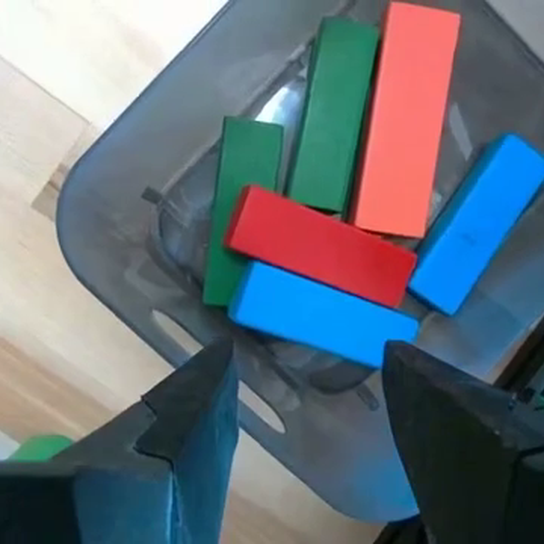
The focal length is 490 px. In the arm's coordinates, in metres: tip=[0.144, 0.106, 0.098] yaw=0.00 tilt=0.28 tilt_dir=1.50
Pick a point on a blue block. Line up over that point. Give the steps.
Blue block: pixel (284, 304)
Where the gripper would land: (289, 307)
Offset right in the picture ≈ -0.002 m
Offset up in the picture ≈ 0.001 m
Picture right, in the arm's axes = (cos(yaw), sin(yaw)) = (cos(0.00), sin(0.00)) = (1.000, 0.000)
Picture up, in the arm's axes = (-sin(yaw), cos(yaw)) = (0.000, 1.000)
Move = offset right × picture right + offset up × picture up = -0.002 × (1.000, 0.000) + 0.001 × (0.000, 1.000) = (-0.002, 0.001) m
New position = tip + move = (0.144, 0.106) + (-0.002, 0.001) = (0.142, 0.107) m
Distance to move = √((-0.002)² + 0.001²) = 0.002 m
Lined up before moving (within 0.02 m)? 0.002 < 0.02, so yes
